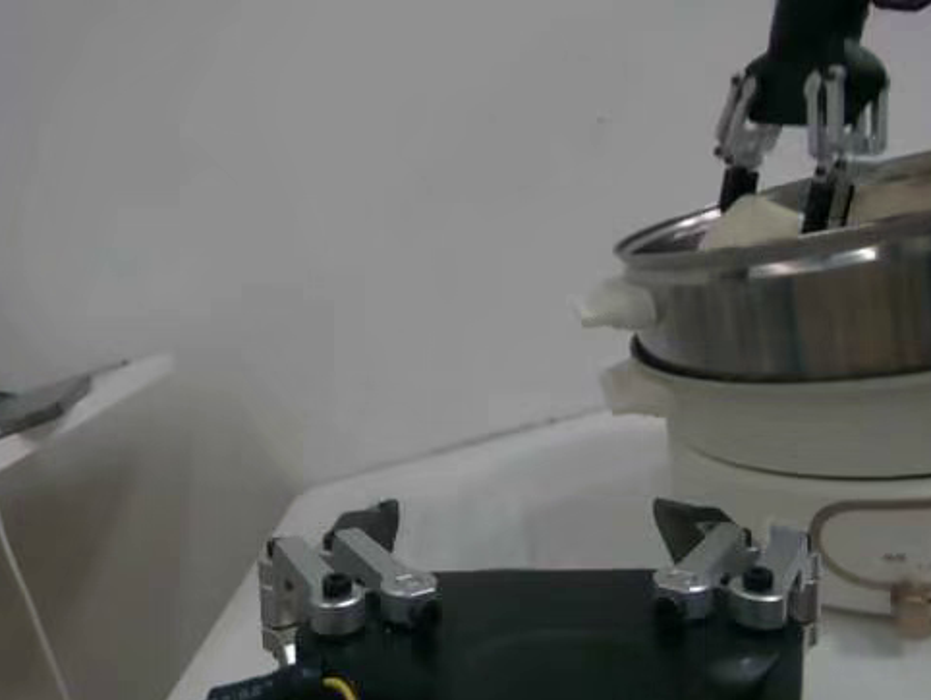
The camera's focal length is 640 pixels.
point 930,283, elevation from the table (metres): 0.192
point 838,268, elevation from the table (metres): 0.206
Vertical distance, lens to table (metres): 0.275
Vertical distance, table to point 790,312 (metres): 0.187
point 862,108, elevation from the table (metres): 0.270
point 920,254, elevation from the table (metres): 0.206
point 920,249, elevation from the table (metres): 0.208
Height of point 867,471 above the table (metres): 0.099
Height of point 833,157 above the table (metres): 0.250
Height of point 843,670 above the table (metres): 0.000
